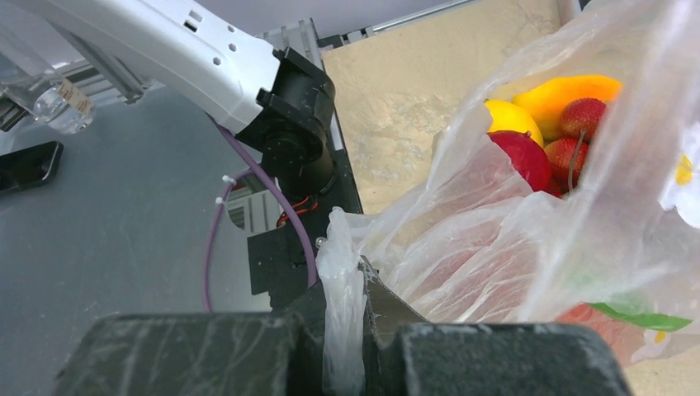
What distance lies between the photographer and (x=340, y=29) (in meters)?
0.577

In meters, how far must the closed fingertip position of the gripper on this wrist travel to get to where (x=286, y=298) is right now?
0.225

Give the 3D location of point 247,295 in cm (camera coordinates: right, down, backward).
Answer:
(-11.2, 9.5, -36.4)

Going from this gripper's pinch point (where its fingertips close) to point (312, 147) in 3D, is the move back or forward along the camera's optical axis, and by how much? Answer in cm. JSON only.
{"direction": "forward", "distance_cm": 16.0}

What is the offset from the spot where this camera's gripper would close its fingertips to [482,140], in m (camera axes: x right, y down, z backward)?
(0.072, -0.061, -0.050)

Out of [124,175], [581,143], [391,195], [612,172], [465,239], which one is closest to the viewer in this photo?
[612,172]

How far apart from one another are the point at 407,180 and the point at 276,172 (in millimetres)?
145

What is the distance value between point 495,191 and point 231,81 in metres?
0.197

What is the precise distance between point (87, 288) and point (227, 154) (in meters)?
0.224

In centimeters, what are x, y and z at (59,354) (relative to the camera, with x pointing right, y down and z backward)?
(-32.0, 16.3, -38.0)

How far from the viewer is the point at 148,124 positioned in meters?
0.526

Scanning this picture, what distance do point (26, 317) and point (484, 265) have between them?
0.517m

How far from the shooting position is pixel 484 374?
0.031m

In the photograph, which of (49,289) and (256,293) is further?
(49,289)

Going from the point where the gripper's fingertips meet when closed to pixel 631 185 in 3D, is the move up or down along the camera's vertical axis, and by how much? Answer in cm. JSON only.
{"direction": "up", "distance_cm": 3.3}

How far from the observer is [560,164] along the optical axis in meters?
0.295

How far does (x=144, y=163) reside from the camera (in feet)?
1.603

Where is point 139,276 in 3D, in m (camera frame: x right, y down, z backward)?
(-0.248, 0.084, -0.405)

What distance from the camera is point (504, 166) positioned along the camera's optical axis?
0.655ft

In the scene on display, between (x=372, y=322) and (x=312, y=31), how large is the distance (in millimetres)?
562

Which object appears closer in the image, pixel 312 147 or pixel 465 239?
pixel 465 239

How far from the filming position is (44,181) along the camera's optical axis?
0.502 metres

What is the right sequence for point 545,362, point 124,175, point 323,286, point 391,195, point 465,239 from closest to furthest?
point 545,362 → point 323,286 → point 465,239 → point 391,195 → point 124,175

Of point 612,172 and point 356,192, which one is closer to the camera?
point 612,172

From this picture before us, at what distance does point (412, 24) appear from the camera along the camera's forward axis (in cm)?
52.0

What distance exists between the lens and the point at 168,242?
0.418m

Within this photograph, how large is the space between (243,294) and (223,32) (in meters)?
0.243
